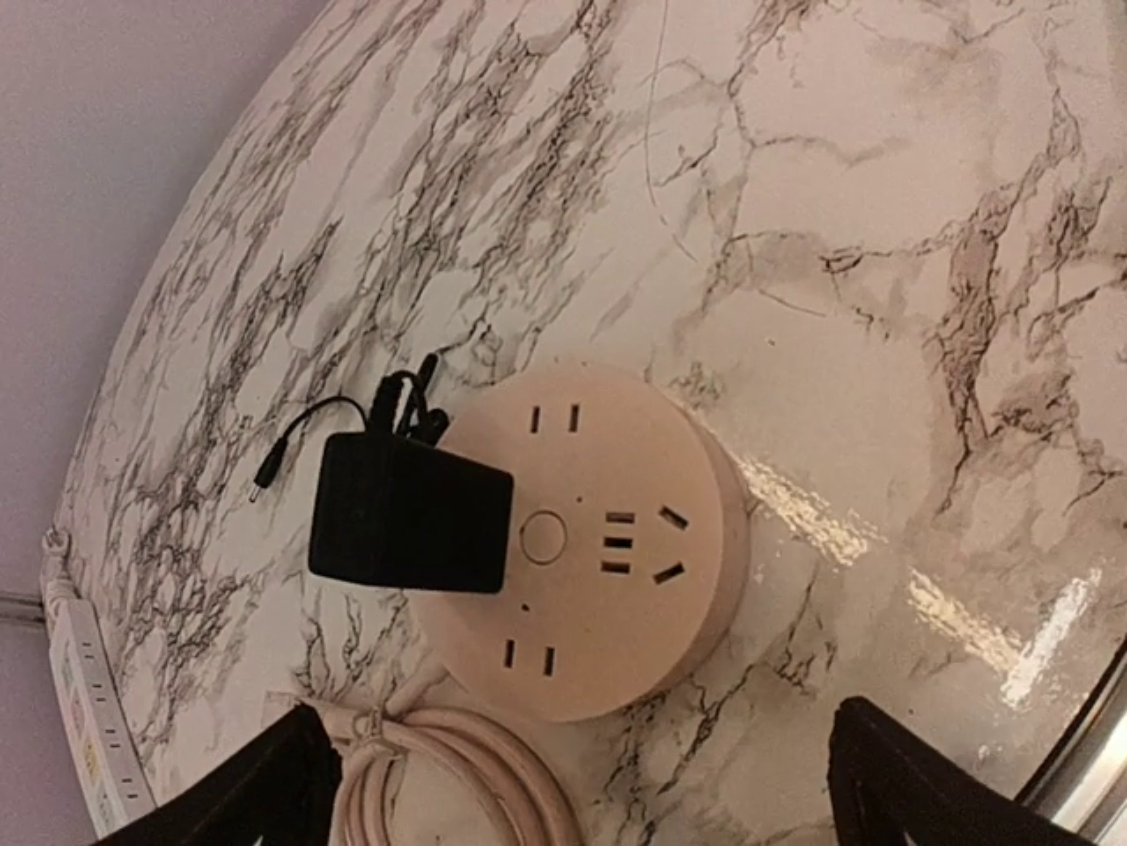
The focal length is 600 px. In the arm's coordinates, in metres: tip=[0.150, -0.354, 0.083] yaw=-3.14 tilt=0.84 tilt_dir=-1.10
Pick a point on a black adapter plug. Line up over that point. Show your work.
Black adapter plug: at (409, 515)
Where the gripper would land: (698, 690)
Gap right in the picture ≈ -0.045 m
Gap up in the picture ≈ 0.045 m
Picture right, in the arm's axes = (cos(yaw), sin(yaw)) = (cos(-3.14), sin(-3.14)) = (-1.000, -0.002)
Picture up, in the arm's axes = (-sin(yaw), cos(yaw)) = (0.002, -1.000)
Move = gap right · picture right + gap up · picture up = -0.045 · (-1.000, -0.002) + 0.045 · (0.002, -1.000) = (0.045, -0.045) m
New position = tip + move = (0.150, -0.354) + (0.045, -0.045) = (0.195, -0.399) m
Distance to move = √(0.045² + (-0.045)²) = 0.064 m
Lined up before moving (within 0.02 m)? 0.064 ≥ 0.02, so no
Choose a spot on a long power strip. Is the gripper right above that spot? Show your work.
Long power strip: at (115, 788)
Where the gripper would land: (698, 690)
Gap right in the picture ≈ -0.377 m
Gap up in the picture ≈ -0.120 m
Picture right, in the arm's axes = (cos(yaw), sin(yaw)) = (cos(-3.14), sin(-3.14)) = (-1.000, -0.002)
Picture up, in the arm's axes = (-sin(yaw), cos(yaw)) = (0.002, -1.000)
Move = gap right · picture right + gap up · picture up = -0.377 · (-1.000, -0.002) + (-0.120) · (0.002, -1.000) = (0.377, 0.121) m
New position = tip + move = (0.150, -0.354) + (0.377, 0.121) = (0.527, -0.233) m
Distance to move = √(0.377² + 0.121²) = 0.396 m
Lined up (within 0.02 m)? 0.396 ≥ 0.02, so no
